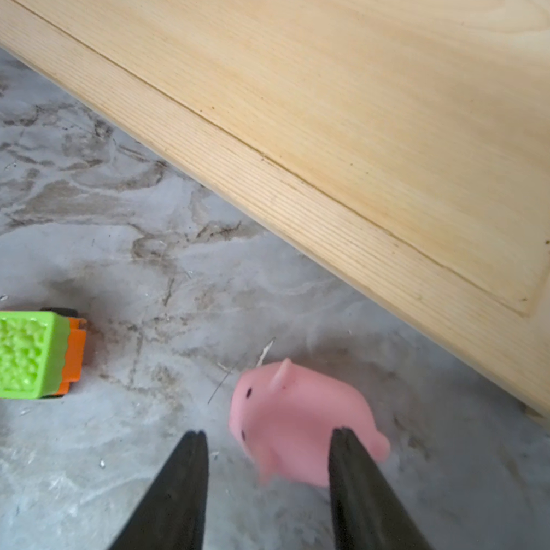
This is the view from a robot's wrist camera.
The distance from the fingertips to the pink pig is 0.7 inches.
